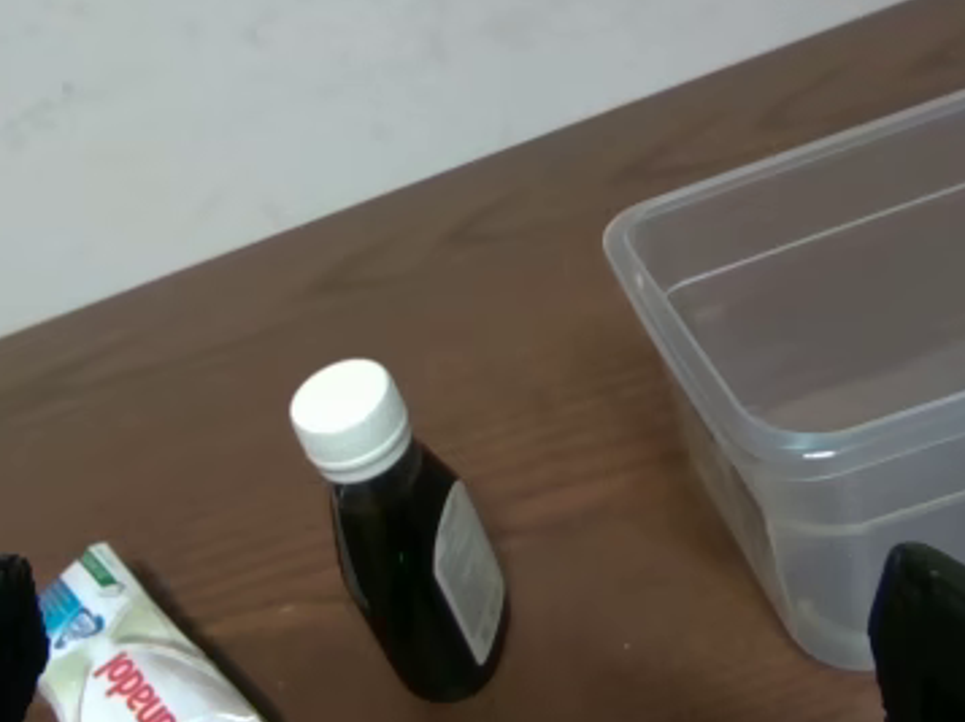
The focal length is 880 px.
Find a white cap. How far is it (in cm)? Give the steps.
Location: (350, 406)
Edge pixels: (325, 368), (378, 474)
Apparent size = √((378 - 325)² + (474 - 368)²) = 119 px
Real size ≈ 3.3 cm
Depth = focal length × real size / apparent size = 880 × 3.3 / 119 = 24.4 cm
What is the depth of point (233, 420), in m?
0.453
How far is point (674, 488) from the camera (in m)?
0.324
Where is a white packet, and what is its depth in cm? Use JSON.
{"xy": [150, 709], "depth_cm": 27.4}
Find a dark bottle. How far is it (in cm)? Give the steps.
Location: (420, 566)
Edge pixels: (338, 558), (468, 499)
Apparent size = √((468 - 338)² + (558 - 499)²) = 143 px
Real size ≈ 4.4 cm
Depth = focal length × real size / apparent size = 880 × 4.4 / 143 = 27.1 cm
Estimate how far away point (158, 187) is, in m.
0.597
